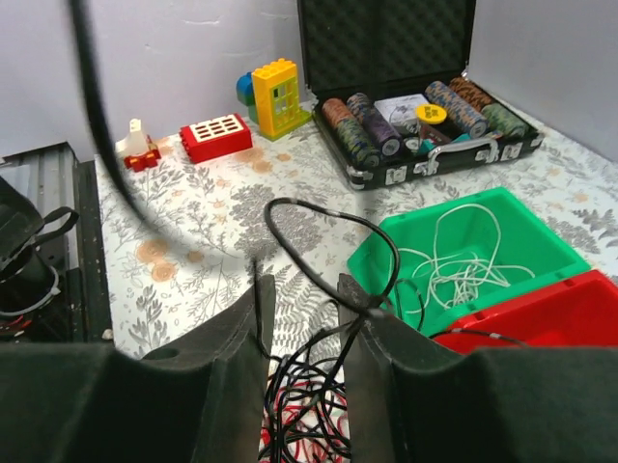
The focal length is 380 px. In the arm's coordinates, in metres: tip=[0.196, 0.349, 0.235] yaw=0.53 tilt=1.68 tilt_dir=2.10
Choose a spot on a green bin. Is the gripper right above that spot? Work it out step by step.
Green bin: pixel (541, 246)
Going straight down, the gripper lands at: (315, 454)
Offset right in the image ≈ 0.216 m
Offset up in the image ≈ 0.157 m
Image right, in the arm's axes = (cos(yaw), sin(yaw)) = (cos(0.53), sin(0.53)) = (0.863, 0.506)
Image up, in the arm's axes = (-sin(yaw), cos(yaw)) = (-0.506, 0.863)
Move = offset right × image right + offset up × image up = 0.216 × (0.863, 0.506) + 0.157 × (-0.506, 0.863) = (0.107, 0.245) m
Target = tip + move = (0.196, 0.349) + (0.107, 0.245) = (0.303, 0.594) m
Distance to move = √(0.107² + 0.245²) = 0.267 m
Lined up (within 0.02 m)? 0.267 ≥ 0.02, so no
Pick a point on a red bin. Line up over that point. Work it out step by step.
Red bin: pixel (550, 309)
Going straight down, the gripper lands at: (315, 454)
Offset right in the image ≈ 0.203 m
Offset up in the image ≈ 0.095 m
Image right, in the arm's axes = (cos(yaw), sin(yaw)) = (cos(0.53), sin(0.53)) = (0.863, 0.506)
Image up, in the arm's axes = (-sin(yaw), cos(yaw)) = (-0.506, 0.863)
Move = offset right × image right + offset up × image up = 0.203 × (0.863, 0.506) + 0.095 × (-0.506, 0.863) = (0.127, 0.185) m
Target = tip + move = (0.196, 0.349) + (0.127, 0.185) = (0.323, 0.534) m
Distance to move = √(0.127² + 0.185²) = 0.224 m
Lined up before the move (within 0.02 m)? 0.224 ≥ 0.02, so no
